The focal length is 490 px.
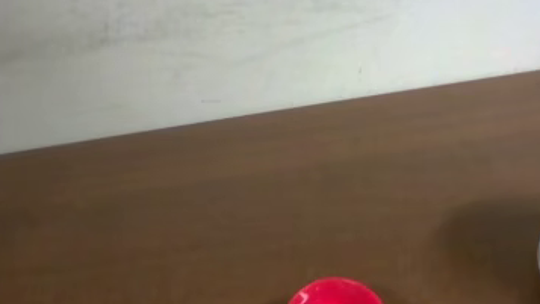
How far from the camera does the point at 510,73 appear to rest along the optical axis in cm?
64.1

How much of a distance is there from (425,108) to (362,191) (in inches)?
7.58

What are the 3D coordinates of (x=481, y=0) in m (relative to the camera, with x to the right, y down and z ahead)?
(0.249, -0.178, 0.600)

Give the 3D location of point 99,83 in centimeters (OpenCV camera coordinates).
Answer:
(-21.6, -8.5, 61.2)

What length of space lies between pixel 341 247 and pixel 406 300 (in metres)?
0.07

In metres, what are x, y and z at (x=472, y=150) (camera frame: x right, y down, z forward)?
(0.192, -0.001, 0.477)

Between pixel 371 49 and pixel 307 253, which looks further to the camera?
pixel 371 49

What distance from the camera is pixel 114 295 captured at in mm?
359

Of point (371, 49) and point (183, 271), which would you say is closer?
point (183, 271)

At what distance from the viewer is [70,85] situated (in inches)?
23.98

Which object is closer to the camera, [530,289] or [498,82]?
[530,289]

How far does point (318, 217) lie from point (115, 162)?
0.27m

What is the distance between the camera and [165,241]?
411 mm

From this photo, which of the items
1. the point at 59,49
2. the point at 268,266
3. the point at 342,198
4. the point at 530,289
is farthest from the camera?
the point at 59,49

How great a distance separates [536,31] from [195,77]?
1.383ft

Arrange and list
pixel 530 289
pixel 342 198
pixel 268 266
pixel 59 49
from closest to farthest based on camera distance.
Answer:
pixel 530 289 < pixel 268 266 < pixel 342 198 < pixel 59 49

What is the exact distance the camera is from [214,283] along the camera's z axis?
1.171 feet

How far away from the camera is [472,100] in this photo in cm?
57.7

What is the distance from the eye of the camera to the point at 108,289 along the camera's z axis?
36.5 centimetres

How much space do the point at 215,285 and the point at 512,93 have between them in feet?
1.40

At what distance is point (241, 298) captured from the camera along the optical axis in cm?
33.9

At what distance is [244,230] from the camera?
0.41 m

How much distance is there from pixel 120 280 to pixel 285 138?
0.828 ft
